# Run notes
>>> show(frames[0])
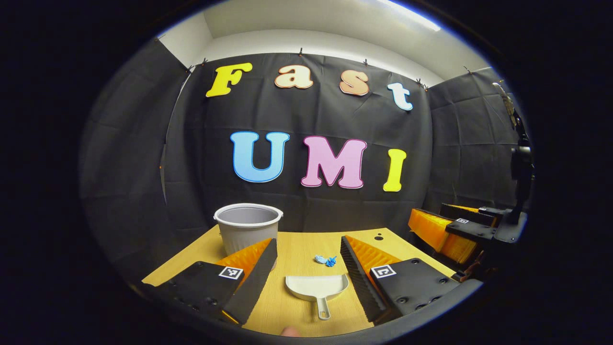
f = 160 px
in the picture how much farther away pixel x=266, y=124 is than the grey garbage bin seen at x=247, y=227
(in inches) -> 15.6 in.
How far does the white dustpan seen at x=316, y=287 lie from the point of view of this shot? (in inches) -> 14.9 in.
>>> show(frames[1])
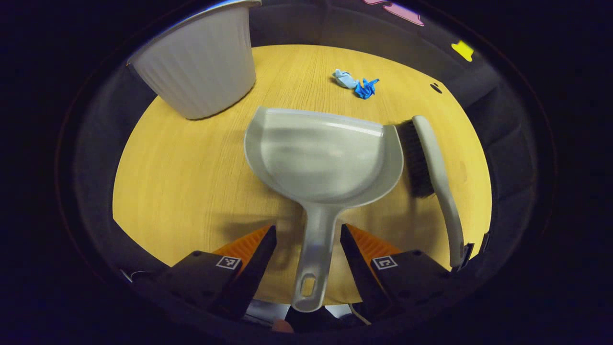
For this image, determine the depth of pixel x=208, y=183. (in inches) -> 7.5 in.
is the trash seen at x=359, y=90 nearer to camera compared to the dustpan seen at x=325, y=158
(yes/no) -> No.
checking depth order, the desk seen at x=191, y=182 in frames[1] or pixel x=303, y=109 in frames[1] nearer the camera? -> The desk seen at x=191, y=182 in frames[1].
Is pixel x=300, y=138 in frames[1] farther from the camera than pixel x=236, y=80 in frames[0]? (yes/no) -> No.
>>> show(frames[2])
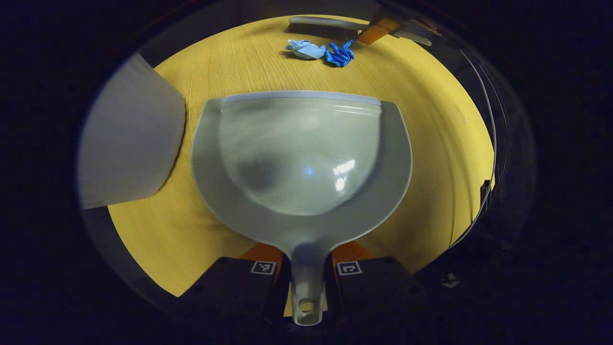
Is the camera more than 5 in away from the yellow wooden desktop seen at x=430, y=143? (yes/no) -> Yes.
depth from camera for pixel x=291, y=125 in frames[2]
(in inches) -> 5.6 in.
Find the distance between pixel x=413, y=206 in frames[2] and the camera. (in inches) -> 6.6 in.
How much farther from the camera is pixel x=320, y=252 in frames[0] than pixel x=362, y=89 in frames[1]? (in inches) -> 14.8 in.
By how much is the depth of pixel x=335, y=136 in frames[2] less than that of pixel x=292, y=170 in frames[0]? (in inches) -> 27.1 in.
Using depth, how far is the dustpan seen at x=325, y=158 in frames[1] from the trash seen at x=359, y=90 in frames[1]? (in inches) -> 7.4 in.
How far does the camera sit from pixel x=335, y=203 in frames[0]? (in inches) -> 33.8 in.
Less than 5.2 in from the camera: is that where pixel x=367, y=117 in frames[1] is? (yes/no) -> No.
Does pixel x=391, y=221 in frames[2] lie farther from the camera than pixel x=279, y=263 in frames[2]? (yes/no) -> Yes.
